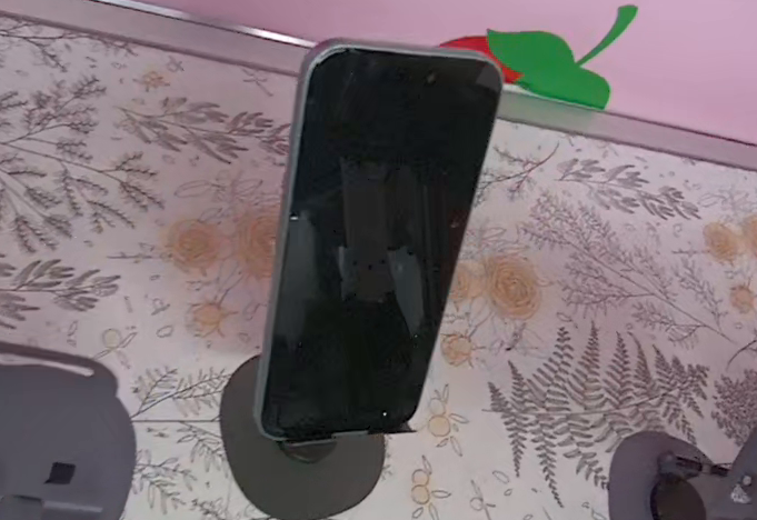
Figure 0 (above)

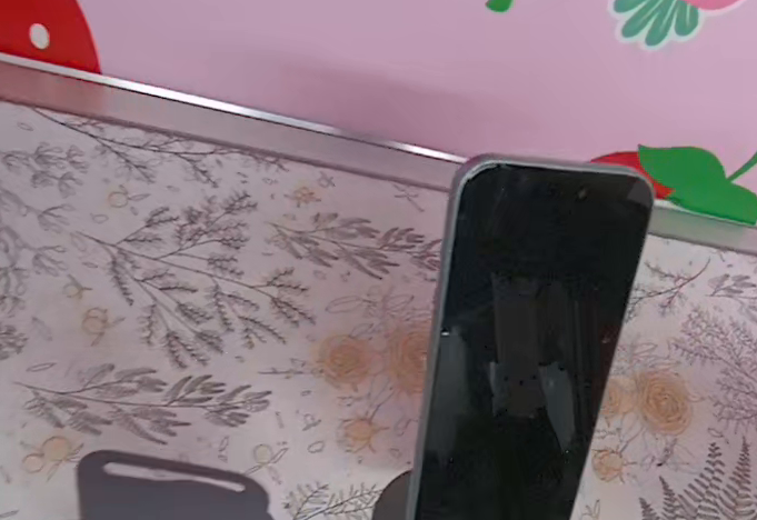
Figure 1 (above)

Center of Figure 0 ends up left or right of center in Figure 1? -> right
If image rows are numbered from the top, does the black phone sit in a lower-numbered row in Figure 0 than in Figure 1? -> yes
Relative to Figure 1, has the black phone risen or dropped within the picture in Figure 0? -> risen
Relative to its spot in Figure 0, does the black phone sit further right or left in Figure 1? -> right
